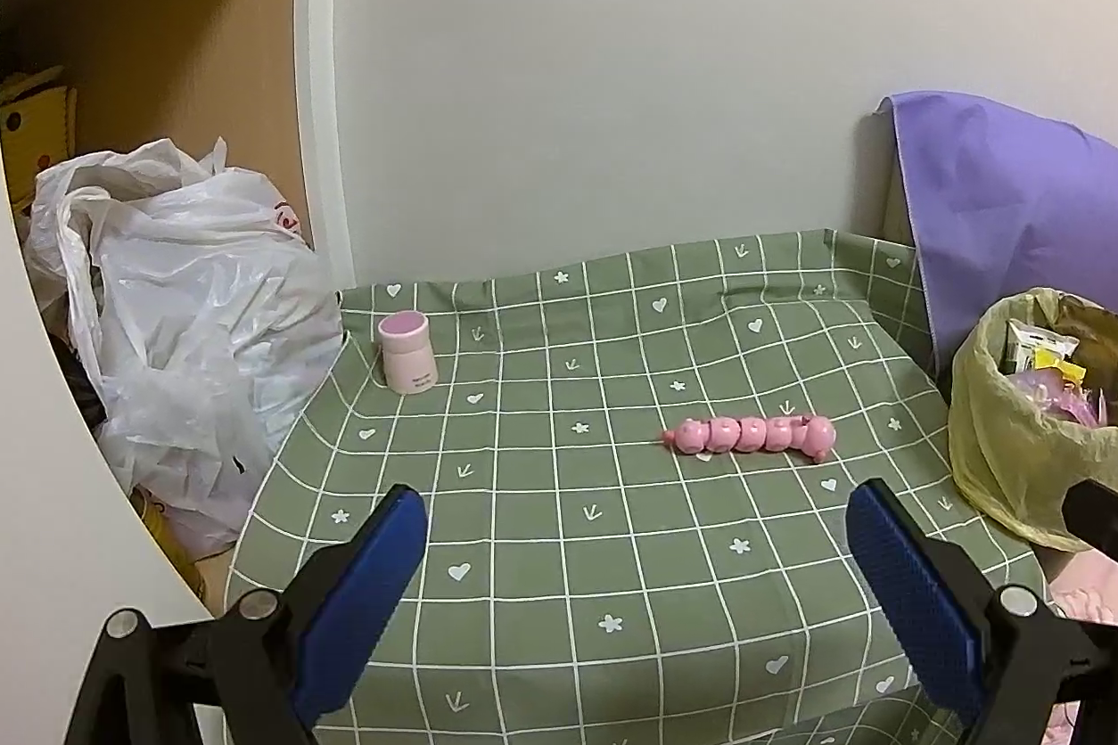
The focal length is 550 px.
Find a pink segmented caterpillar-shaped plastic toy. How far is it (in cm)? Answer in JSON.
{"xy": [751, 436], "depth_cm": 44.2}
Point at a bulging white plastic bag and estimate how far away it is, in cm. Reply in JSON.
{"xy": [194, 329], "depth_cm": 27.0}
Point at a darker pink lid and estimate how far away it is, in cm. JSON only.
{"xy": [403, 323], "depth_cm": 48.4}
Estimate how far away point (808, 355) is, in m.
0.532
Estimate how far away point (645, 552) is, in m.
0.361
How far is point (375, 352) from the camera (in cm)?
50.0
